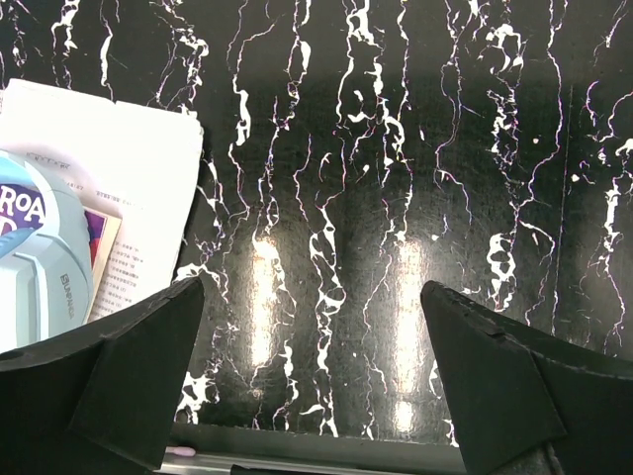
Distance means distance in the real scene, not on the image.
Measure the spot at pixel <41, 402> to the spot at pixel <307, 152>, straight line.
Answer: 32.1 centimetres.
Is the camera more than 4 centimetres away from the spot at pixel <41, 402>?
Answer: Yes.
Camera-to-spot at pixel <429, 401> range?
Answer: 36.1 centimetres.
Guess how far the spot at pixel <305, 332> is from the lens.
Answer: 36.8 centimetres.
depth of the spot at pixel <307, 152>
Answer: 36.3 centimetres.
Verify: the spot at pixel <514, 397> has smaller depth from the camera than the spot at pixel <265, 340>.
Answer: Yes.
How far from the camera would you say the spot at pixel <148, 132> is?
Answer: 36.7 centimetres.
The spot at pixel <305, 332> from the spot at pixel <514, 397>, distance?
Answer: 29.6 centimetres.
